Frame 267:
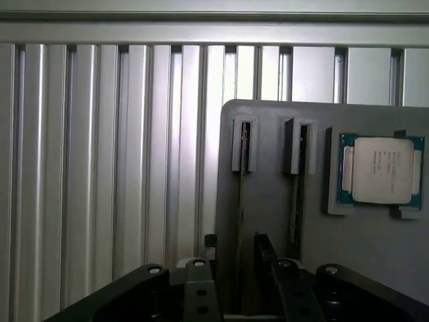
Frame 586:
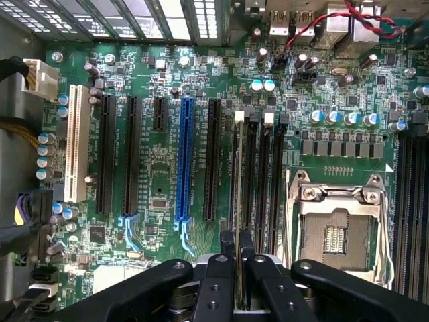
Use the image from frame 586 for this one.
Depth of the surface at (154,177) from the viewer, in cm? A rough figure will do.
Approximately 20 centimetres.

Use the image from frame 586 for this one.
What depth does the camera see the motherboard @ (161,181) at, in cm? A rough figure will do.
Around 20 centimetres.

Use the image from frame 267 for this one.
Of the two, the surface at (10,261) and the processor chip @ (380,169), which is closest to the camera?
The processor chip @ (380,169) is closest.

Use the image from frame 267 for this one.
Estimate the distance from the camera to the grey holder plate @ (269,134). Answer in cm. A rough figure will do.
The camera is 18 centimetres from the grey holder plate @ (269,134).

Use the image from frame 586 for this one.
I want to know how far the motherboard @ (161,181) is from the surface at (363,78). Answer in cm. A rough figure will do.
Around 17 centimetres, point to point.

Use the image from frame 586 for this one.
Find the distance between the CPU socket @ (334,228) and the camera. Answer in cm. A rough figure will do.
Close to 20 centimetres.

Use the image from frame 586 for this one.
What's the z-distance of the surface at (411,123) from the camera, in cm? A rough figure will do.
19 centimetres from the camera.

